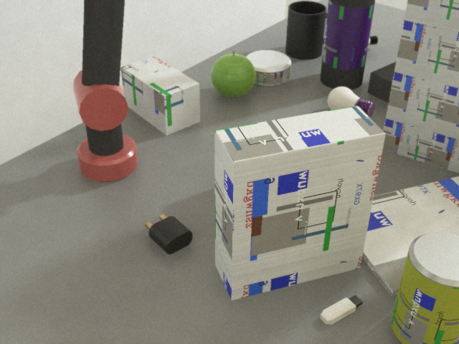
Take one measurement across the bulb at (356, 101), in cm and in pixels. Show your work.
Actual span ≈ 7.4 cm
Edges: (328, 96), (374, 105)
Span in the image = √((374 − 328)² + (105 − 96)²) = 47 px
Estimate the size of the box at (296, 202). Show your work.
Actual span ≈ 17.2 cm
Edges: (215, 216), (374, 189)
Span in the image = √((374 − 215)² + (216 − 189)²) = 161 px
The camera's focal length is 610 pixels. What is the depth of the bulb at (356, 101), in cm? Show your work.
Distance from the camera = focal length × actual span ÷ span in the image = 610 × 7.4 ÷ 47 = 96.0 cm
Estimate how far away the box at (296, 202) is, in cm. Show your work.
Distance from the camera = focal length × actual span ÷ span in the image = 610 × 17.2 ÷ 161 = 65.2 cm
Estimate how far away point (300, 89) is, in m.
1.070
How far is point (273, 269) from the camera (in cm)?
66.9
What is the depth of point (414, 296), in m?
0.585
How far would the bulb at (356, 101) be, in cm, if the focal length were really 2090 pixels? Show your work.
Distance from the camera = focal length × actual span ÷ span in the image = 2090 × 7.4 ÷ 47 = 329.1 cm
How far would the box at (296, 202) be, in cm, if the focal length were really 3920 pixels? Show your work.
Distance from the camera = focal length × actual span ÷ span in the image = 3920 × 17.2 ÷ 161 = 418.8 cm
